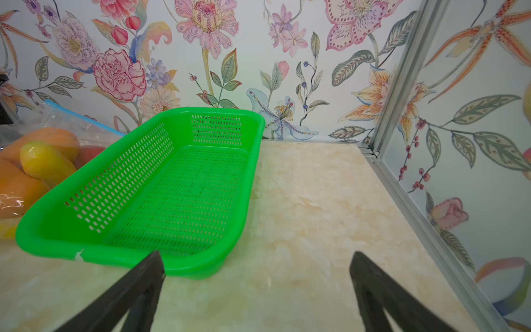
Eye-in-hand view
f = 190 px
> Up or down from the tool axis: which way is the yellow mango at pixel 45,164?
In the gripper's frame, the vertical direction toward the yellow mango at pixel 45,164 is down.
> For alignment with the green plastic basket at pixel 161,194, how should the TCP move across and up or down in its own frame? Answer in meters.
The alignment correction needed for the green plastic basket at pixel 161,194 in the gripper frame is 0.199 meters to the left and 0.137 meters down.
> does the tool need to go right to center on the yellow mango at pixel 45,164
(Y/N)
N
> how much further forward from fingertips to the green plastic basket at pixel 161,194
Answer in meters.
0.239 meters forward.
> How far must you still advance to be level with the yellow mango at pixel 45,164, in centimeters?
Roughly 20.6 centimeters ahead of the tips.
